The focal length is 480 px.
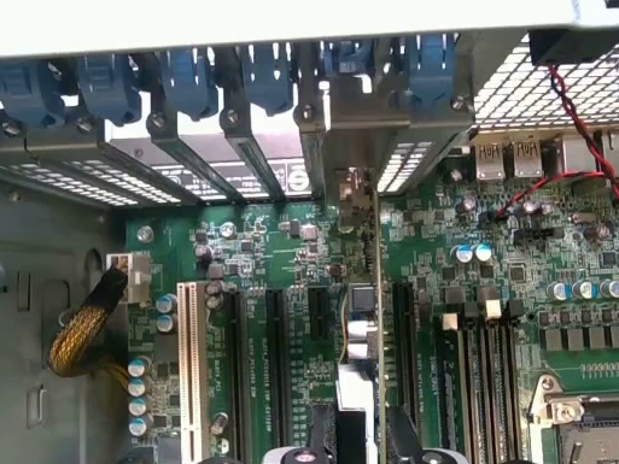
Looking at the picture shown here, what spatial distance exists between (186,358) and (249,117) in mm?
136

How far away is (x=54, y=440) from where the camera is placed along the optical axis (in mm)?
184

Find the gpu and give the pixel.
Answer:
[363, 321]

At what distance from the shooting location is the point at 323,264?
0.768ft

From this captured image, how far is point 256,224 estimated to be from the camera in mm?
237

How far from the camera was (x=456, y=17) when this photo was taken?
0.087 m

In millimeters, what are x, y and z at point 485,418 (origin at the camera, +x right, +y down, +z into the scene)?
(84, 89, 221)

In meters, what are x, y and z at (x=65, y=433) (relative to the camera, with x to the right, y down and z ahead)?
(-0.099, 0.082, 0.192)

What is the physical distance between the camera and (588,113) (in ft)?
0.616

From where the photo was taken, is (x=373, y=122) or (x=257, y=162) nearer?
(x=373, y=122)

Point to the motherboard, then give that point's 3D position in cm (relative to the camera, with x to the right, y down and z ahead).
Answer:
(298, 259), at (-0.5, 1.4, 23.5)

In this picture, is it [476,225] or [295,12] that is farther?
[476,225]

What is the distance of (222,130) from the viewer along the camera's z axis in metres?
0.133

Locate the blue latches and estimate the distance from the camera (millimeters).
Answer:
[262, 72], 118 millimeters

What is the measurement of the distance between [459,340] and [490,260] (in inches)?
1.66

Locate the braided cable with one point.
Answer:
(86, 332)

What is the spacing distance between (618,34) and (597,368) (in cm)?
18.3

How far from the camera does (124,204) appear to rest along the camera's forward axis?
0.222 meters

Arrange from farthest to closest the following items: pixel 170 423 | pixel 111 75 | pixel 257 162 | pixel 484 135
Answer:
pixel 170 423 → pixel 484 135 → pixel 257 162 → pixel 111 75

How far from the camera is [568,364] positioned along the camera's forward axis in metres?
0.224

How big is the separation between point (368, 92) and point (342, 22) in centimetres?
4.1
